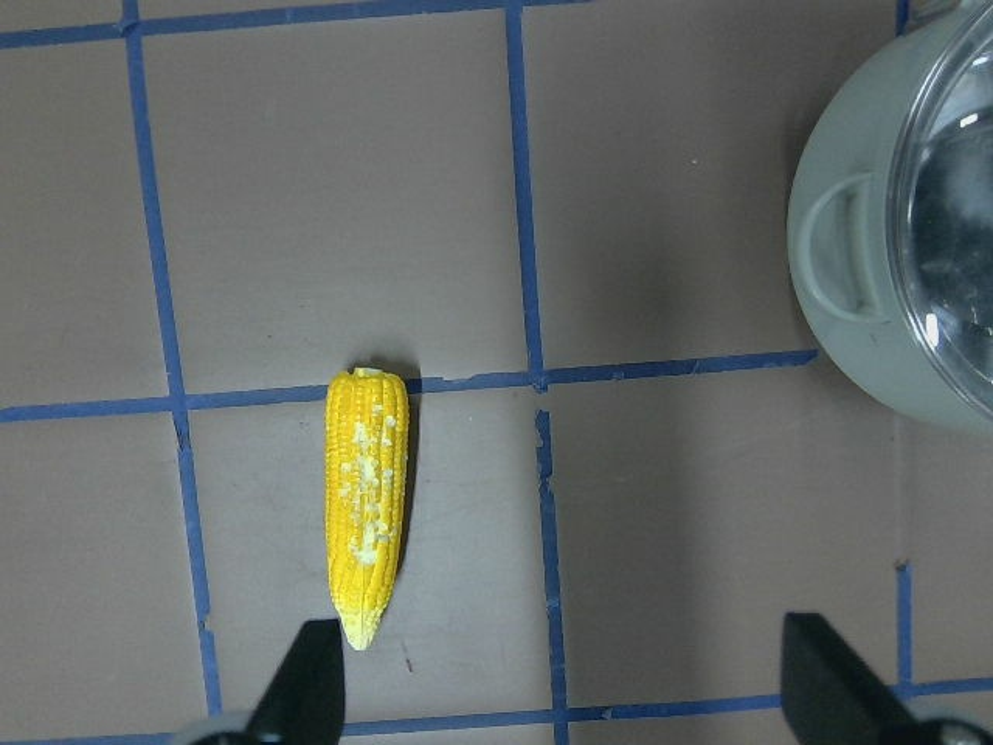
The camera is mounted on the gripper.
Input: How far away is the lid at (942,163) from the hand's fingertips? No need to be exact. Tell me briefly.
Output: The fingertips are 40 centimeters from the lid at (942,163).
